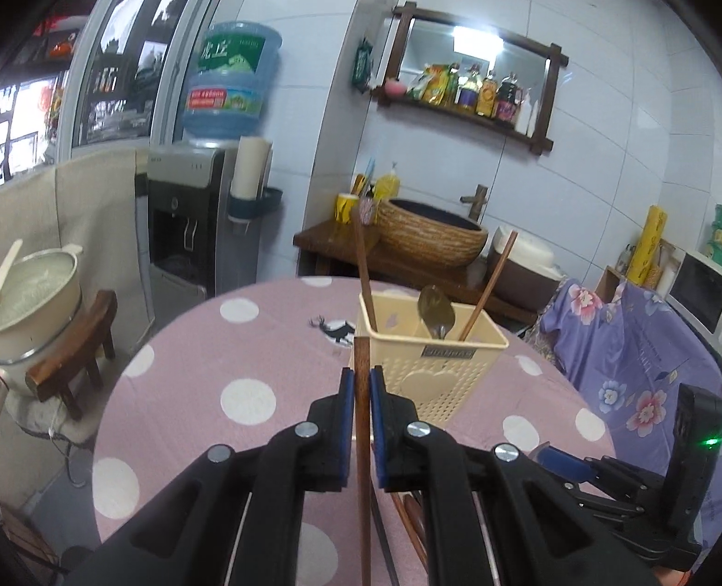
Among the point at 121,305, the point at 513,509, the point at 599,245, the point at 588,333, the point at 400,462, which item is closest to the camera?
the point at 513,509

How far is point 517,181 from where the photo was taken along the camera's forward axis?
98.7cm

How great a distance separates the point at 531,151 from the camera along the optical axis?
0.905 metres

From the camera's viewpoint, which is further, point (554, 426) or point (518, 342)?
point (518, 342)

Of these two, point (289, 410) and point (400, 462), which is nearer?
point (400, 462)

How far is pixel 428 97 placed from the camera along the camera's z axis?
0.881m

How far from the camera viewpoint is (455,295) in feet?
2.546

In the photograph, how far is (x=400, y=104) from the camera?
997 mm

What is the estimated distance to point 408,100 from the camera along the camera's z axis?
35.87 inches

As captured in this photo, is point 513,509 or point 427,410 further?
point 427,410

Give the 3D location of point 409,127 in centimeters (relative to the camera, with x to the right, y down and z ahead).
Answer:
(20.0, -69.3, 103.0)

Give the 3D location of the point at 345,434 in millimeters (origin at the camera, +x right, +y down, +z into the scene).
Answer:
(-5, 42, 77)

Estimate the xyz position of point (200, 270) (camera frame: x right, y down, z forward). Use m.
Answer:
(-0.488, -0.072, 0.762)

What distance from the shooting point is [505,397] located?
39.4cm

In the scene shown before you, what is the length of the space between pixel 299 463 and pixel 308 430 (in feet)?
0.038

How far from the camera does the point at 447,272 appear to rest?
0.843 meters

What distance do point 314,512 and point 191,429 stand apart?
0.158 meters

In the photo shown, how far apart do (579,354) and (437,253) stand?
548 millimetres

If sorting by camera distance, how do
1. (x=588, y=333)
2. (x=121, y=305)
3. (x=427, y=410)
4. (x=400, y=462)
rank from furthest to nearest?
(x=121, y=305) > (x=588, y=333) > (x=427, y=410) > (x=400, y=462)

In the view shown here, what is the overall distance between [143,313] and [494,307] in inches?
47.82

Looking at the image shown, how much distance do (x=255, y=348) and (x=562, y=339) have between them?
0.814m

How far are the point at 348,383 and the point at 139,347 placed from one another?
114.2cm

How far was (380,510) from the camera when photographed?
0.704 ft
